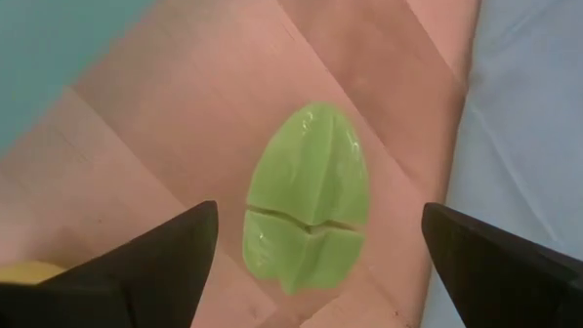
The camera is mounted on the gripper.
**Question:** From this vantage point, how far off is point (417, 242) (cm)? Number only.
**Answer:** 16.4

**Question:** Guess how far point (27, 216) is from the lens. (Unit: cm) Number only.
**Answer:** 14.7

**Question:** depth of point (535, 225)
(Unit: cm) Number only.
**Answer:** 16.3

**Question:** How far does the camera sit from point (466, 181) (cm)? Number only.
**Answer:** 15.8

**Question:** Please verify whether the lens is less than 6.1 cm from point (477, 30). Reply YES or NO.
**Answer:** NO

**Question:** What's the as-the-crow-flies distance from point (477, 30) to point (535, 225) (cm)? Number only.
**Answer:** 10.4

